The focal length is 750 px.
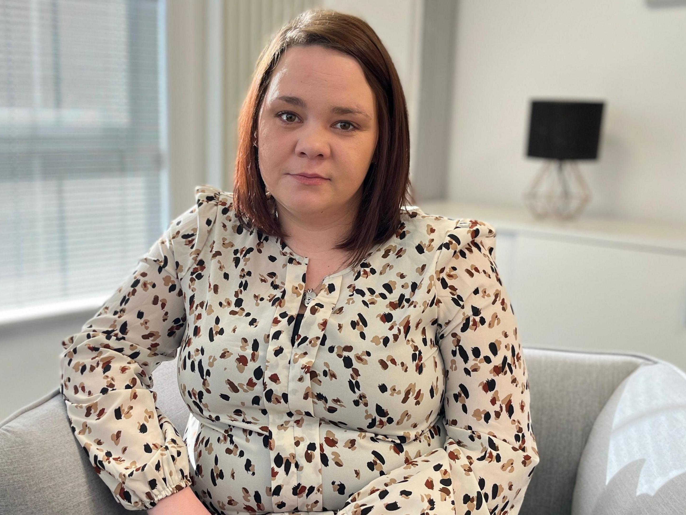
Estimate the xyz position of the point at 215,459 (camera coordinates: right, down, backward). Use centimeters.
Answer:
(-21, 33, -123)

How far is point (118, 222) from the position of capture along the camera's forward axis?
2748 mm

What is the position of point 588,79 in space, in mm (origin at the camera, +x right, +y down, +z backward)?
(985, -714, -3036)

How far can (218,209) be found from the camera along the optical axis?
1.37 metres

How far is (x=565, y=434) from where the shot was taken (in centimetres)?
152

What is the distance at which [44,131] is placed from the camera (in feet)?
8.12

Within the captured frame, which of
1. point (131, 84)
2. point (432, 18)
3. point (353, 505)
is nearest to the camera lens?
point (353, 505)

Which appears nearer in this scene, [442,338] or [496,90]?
[442,338]

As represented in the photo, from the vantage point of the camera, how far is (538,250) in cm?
268

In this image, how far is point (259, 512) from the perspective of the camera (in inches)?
47.5

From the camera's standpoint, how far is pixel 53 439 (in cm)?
117

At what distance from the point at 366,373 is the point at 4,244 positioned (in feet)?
5.59

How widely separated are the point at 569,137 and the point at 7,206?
1.94 metres

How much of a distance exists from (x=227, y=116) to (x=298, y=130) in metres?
1.65

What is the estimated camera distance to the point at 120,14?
2.61 m

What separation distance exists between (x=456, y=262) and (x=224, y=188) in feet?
5.73

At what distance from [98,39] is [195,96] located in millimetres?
400

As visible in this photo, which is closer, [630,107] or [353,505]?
[353,505]

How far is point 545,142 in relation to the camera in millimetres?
2793

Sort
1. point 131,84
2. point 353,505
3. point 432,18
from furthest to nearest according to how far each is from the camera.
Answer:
point 432,18 → point 131,84 → point 353,505

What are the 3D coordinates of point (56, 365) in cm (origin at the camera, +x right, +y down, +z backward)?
(-98, 37, -257)

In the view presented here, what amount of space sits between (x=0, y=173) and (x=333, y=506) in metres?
1.74
